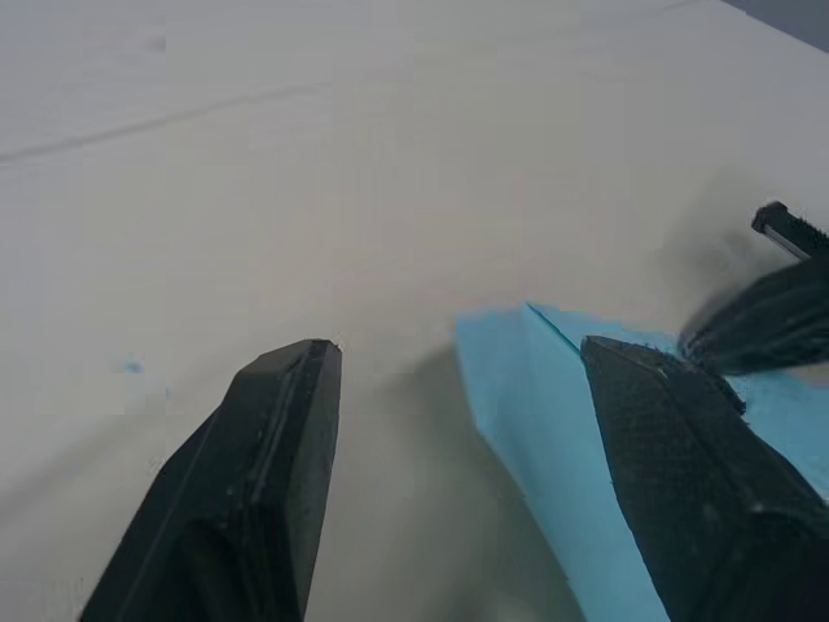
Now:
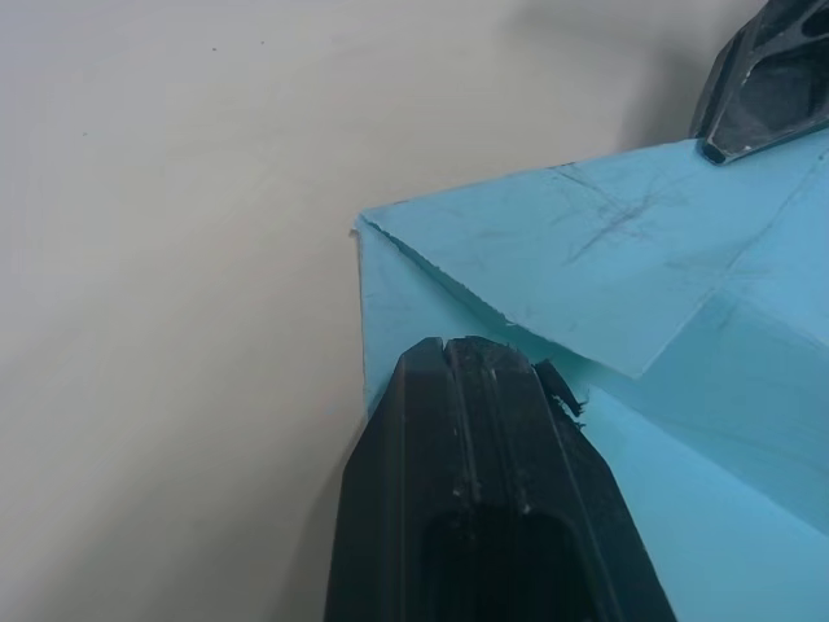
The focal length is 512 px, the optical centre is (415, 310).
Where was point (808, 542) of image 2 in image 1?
out of view
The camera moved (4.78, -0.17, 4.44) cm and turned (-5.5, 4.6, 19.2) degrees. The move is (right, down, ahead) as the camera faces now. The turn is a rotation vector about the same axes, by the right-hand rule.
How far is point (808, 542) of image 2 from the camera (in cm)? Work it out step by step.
Match in image 1: out of view, so can't triangulate
Depth ≈ 8.7 cm
